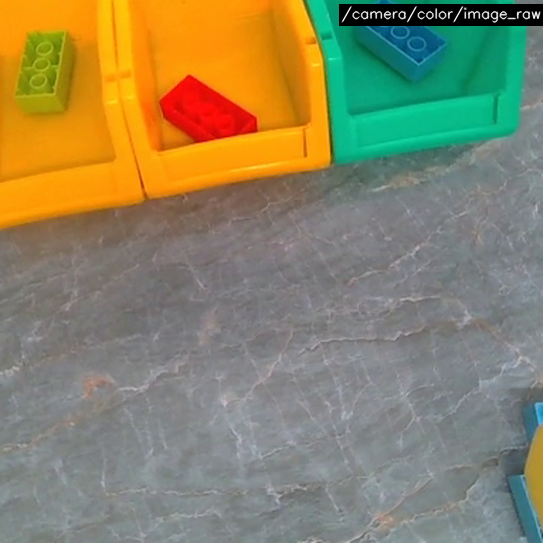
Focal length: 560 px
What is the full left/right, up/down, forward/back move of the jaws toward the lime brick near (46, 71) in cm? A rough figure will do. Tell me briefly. Roughly 15 cm left, 1 cm up and 35 cm forward.
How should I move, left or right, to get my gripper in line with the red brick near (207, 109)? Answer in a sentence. For the red brick near (207, 109), it's left.
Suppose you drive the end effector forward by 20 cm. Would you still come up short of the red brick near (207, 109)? yes
